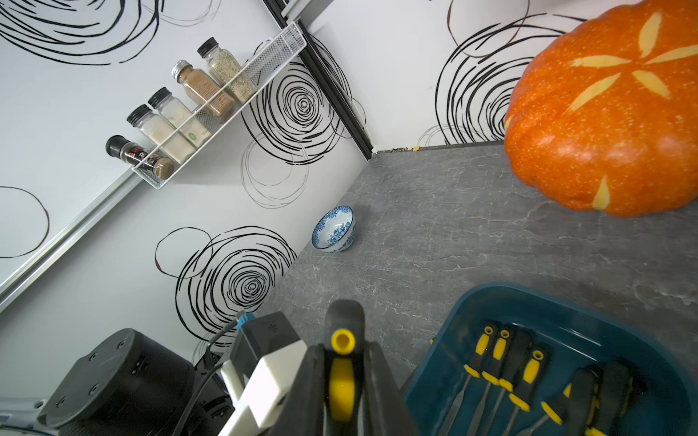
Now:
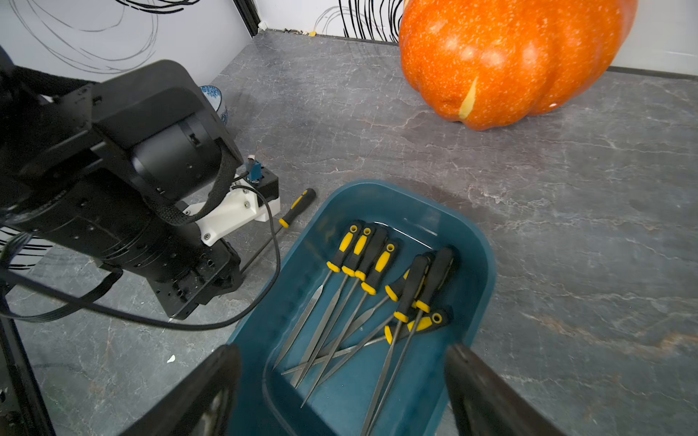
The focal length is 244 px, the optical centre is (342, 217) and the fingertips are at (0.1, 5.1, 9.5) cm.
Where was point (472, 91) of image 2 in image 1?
[603, 187]
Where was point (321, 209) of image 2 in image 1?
[453, 313]
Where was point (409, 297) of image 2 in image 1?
[579, 422]
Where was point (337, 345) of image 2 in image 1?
out of view
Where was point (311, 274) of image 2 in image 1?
[449, 376]
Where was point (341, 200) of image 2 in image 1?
[470, 302]
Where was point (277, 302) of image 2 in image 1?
[419, 405]
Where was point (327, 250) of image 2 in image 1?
[462, 351]
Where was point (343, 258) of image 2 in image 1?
[481, 362]
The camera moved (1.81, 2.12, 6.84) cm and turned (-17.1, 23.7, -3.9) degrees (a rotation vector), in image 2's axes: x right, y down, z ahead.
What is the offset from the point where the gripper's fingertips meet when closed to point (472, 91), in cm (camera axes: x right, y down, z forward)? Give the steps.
Same point in image 1: (603, 187)
Lens distortion: small, but non-square pixels can throw off triangulation
Estimated depth ≈ 25.3 cm
Right of the camera ≈ 13.5 cm
Down from the camera ≈ -12.2 cm
Offset = (right, down, depth) - fingertips = (13.5, -12.2, 25.3) - (0.1, 5.1, 9.5) = (13.4, -17.3, 15.8) cm
Between the fingers? no
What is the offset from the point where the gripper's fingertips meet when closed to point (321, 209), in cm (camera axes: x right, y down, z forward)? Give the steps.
Same point in image 1: (453, 313)
Lens distortion: small, but non-square pixels can throw off triangulation
Estimated depth ≈ 25.2 cm
Right of the camera = (x - centre x) * depth / focal length = (321 - 342) * 25.2 / 244 = -2.2 cm
Down from the camera = (y - centre y) * depth / focal length = (209 - 217) * 25.2 / 244 = -0.8 cm
Offset = (right, down, depth) - fingertips = (-2.2, -0.8, 25.2) - (0.1, 5.1, 9.5) = (-2.3, -5.9, 15.7) cm
Between the fingers? no
